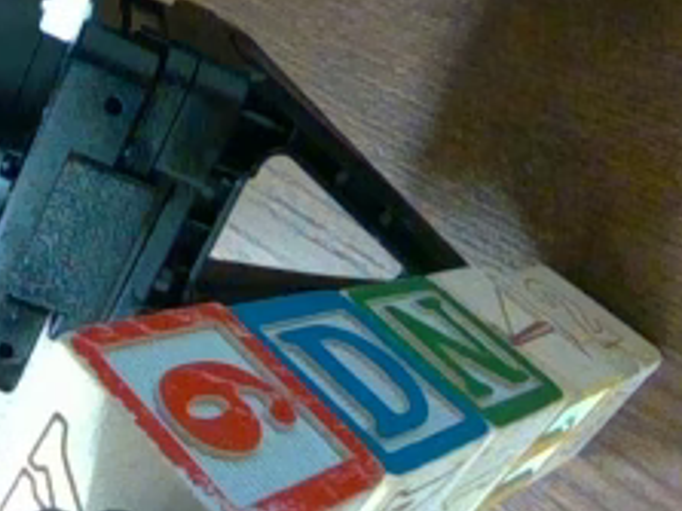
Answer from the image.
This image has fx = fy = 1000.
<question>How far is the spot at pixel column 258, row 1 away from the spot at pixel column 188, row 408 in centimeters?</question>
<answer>~20.3cm</answer>
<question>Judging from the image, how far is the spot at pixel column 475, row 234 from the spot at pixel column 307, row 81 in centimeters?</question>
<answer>~6.6cm</answer>
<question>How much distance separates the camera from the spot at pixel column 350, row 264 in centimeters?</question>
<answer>~26.4cm</answer>
